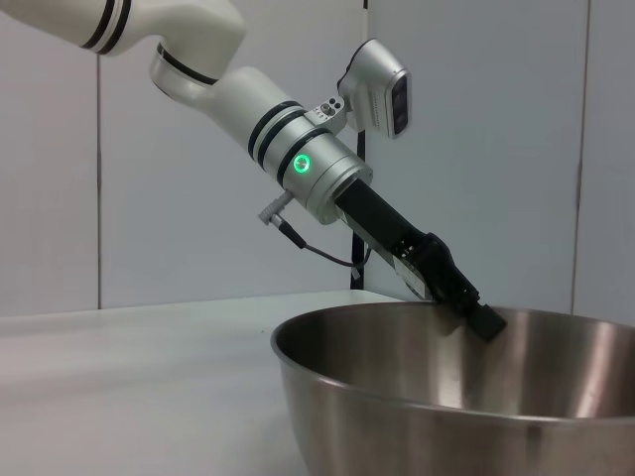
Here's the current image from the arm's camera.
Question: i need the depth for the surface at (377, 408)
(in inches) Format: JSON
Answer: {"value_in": 9.0}

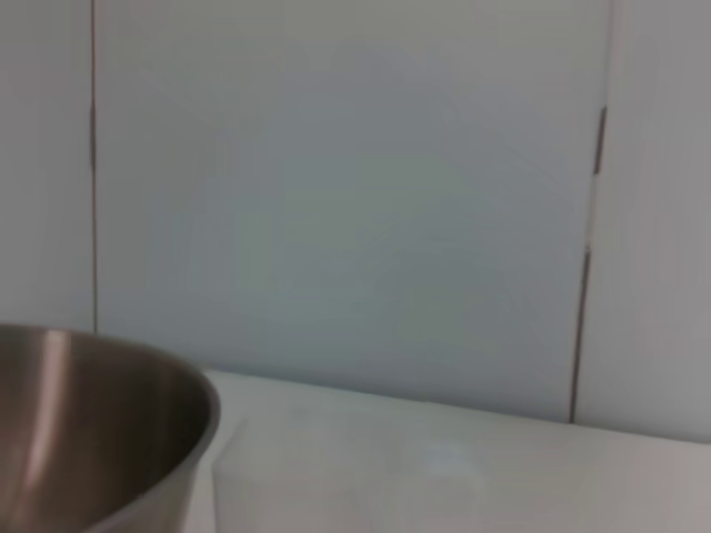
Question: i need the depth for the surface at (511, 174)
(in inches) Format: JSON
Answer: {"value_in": 18.1}

